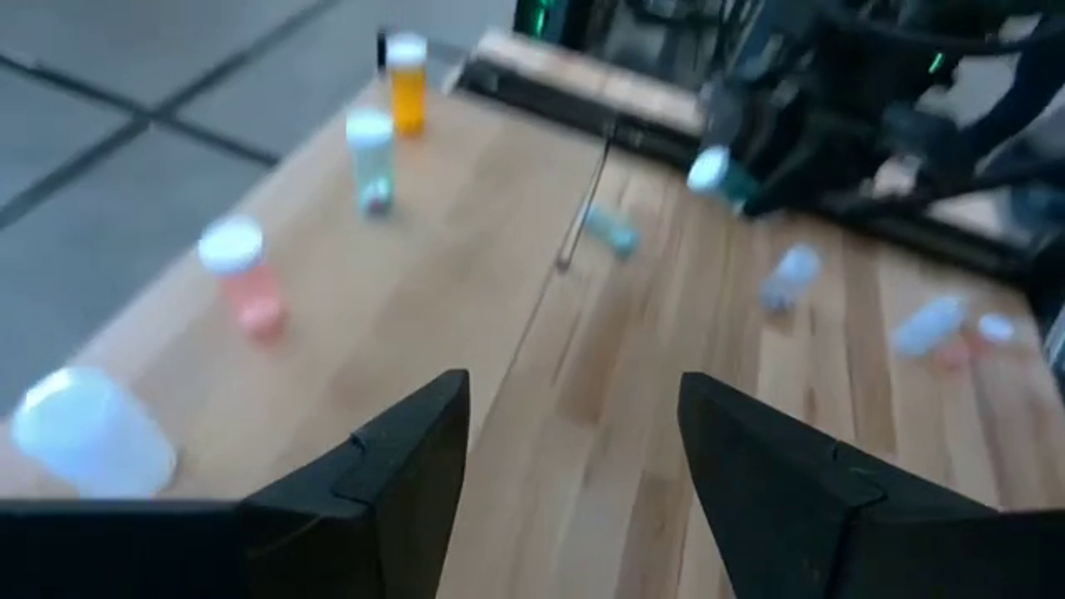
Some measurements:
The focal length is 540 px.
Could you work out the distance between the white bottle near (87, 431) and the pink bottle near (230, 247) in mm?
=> roughly 90 mm
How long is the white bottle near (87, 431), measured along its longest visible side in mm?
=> roughly 62 mm
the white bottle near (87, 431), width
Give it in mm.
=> roughly 38 mm
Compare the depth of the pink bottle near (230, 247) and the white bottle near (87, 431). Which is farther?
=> the pink bottle
